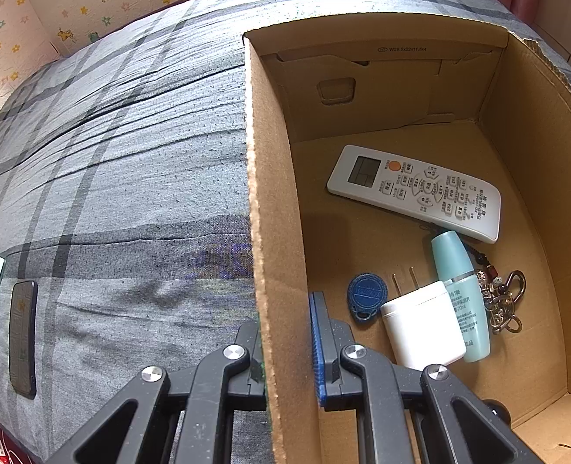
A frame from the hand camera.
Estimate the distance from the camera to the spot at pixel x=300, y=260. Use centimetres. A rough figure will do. Roughly 11 cm.
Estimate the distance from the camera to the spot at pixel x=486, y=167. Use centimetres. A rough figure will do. Roughly 19 cm.
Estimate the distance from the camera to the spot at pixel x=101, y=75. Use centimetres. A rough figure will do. Roughly 46 cm.
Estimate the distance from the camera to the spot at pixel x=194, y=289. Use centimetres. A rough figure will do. Roughly 19 cm.
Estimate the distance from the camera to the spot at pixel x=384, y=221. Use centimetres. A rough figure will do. Roughly 19 cm.
